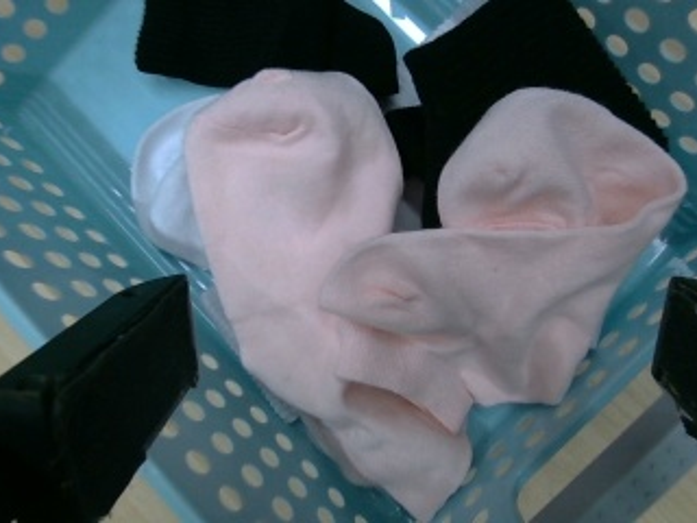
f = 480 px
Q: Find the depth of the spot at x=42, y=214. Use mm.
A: From the viewpoint of this photo, the spot at x=42, y=214 is 195 millimeters away.
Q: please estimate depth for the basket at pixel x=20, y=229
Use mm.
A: From the lens, the basket at pixel x=20, y=229 is about 177 millimeters away.
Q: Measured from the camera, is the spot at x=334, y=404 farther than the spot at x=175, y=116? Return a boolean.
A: false
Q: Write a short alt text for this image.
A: Pink, black and white socks in a blue perforated basket, seen between two gripper jaws.
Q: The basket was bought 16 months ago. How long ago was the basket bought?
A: 16 months ago
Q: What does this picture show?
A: It shows pale pink, black and white socks lying in a light blue plastic basket with round holes, with dark gripper jaws at the left and right edges.
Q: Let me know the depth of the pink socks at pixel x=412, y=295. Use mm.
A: The distance between the camera and the pink socks at pixel x=412, y=295 comes out to 156 millimeters.
